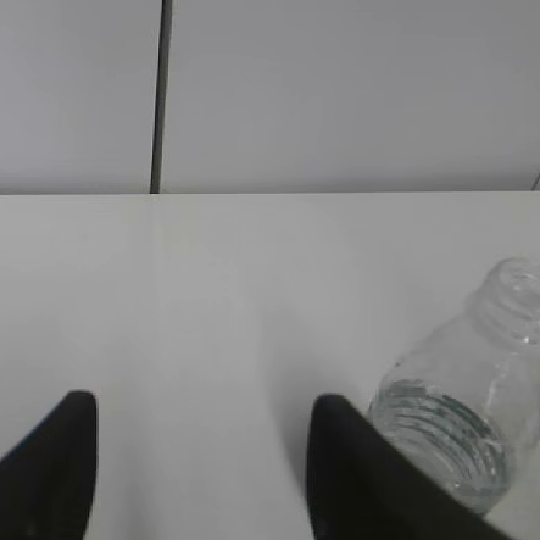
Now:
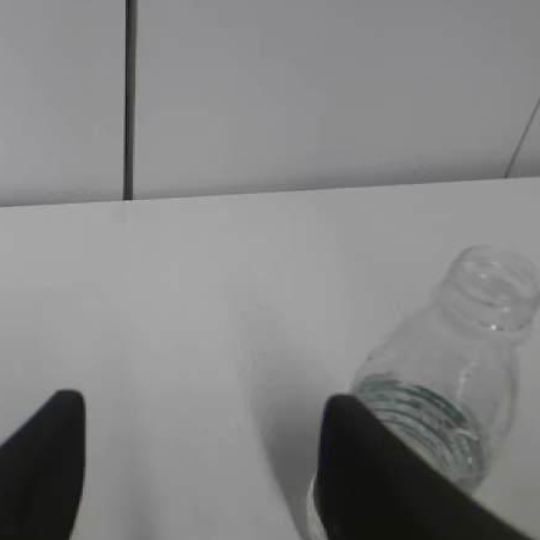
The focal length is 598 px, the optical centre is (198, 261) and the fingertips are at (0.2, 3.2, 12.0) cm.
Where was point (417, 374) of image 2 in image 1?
[445, 383]
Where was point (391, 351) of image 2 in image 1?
[421, 358]
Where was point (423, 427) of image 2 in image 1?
[446, 435]
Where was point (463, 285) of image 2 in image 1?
[498, 297]
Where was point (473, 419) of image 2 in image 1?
[498, 431]
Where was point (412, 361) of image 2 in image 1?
[442, 369]
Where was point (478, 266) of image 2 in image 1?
[513, 278]
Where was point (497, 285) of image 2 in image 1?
[532, 299]
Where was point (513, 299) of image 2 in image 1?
out of view
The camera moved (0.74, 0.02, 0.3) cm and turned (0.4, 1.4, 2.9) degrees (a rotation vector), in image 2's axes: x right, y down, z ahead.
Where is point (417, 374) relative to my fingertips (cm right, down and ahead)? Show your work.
Same point in image 1: (445, 383)
Lens distortion: small
With the camera's turn undone = (445, 383) rotated by (-0.4, -1.4, -2.9) degrees = (434, 374)
Disparity in x = 434 - 417 = 17 px
Pixels from centre = 434 - 198 = 236 px
Depth = (focal length × move right - pixels from centre × move ahead) / disparity = (598 × 0.74 - 236 × 0.3) / 17 = (442.52 - 70.8) / 17 = 371.72 / 17 = 21.9 cm
Right of the camera = (x - centre x) × depth / focal length = (417 - 198) × 21.9 / 598 = 8.0 cm
Down from the camera = (y - centre y) × depth / focal length = (374 - 261) × 21.9 / 598 = 4.1 cm
Offset = (right, down, depth) - fingertips = (8.0, 4.1, 21.9) - (0.2, 3.2, 12.0) = (7.8, 0.9, 9.9) cm
Is that point where the fingertips would close? no
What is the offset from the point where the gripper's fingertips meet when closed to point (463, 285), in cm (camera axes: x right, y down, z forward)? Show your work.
Same point in image 1: (498, 297)
Lens distortion: small
With the camera's turn undone = (498, 297) rotated by (-0.4, -1.4, -2.9) degrees = (482, 286)
Disparity in x = 482 - 463 = 19 px
Pixels from centre = 482 - 198 = 284 px
Depth = (focal length × move right - pixels from centre × move ahead) / disparity = (598 × 0.74 - 284 × 0.3) / 19 = (442.52 - 85.2) / 19 = 357.32 / 19 = 18.8 cm
Right of the camera = (x - centre x) × depth / focal length = (463 - 198) × 18.8 / 598 = 8.3 cm
Down from the camera = (y - centre y) × depth / focal length = (285 - 261) × 18.8 / 598 = 0.8 cm
Offset = (right, down, depth) - fingertips = (8.3, 0.8, 18.8) - (0.2, 3.2, 12.0) = (8.1, -2.4, 6.8) cm
Is that point where the fingertips would close? no
